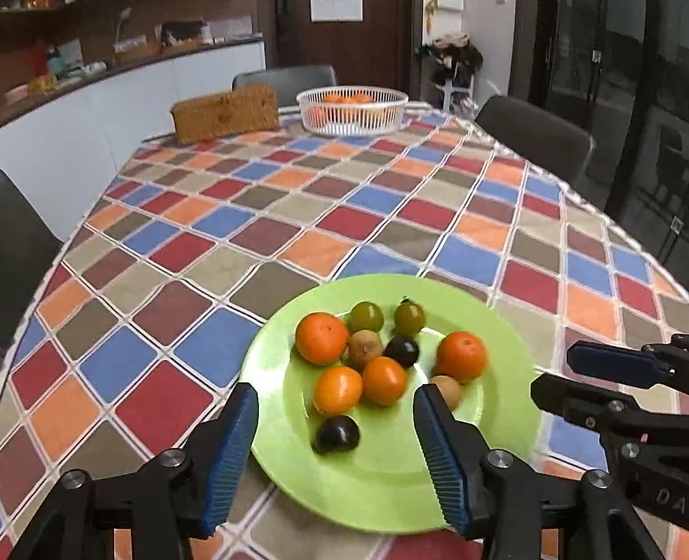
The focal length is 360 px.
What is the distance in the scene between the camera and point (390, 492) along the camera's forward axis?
0.183m

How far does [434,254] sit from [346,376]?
8.24 inches

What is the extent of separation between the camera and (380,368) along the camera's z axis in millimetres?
233

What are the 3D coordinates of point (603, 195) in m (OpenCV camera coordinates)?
(1.201, -0.409, 1.295)

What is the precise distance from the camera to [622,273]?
1.221ft

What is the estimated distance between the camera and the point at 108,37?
4.328 feet

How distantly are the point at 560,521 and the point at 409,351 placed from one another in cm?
19.4

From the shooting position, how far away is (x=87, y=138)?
1.235 m

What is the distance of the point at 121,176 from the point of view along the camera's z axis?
63.8 centimetres

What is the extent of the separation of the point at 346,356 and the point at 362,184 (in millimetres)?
333

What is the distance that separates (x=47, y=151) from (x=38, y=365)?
1175 mm

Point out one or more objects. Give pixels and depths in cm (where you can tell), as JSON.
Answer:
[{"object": "green plate", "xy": [506, 417], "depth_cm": 21.8}, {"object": "white basket", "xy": [351, 108], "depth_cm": 67.4}, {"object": "woven brown box", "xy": [225, 114], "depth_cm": 73.8}, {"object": "brown kiwi", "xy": [448, 389]}]

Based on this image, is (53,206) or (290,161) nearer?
(290,161)

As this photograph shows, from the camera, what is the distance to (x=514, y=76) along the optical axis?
4.950ft

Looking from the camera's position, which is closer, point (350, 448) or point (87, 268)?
point (350, 448)

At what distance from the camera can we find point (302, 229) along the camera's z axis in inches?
16.85

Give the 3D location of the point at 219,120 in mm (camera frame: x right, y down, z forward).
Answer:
(-291, -380, 741)

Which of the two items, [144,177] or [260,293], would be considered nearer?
[260,293]
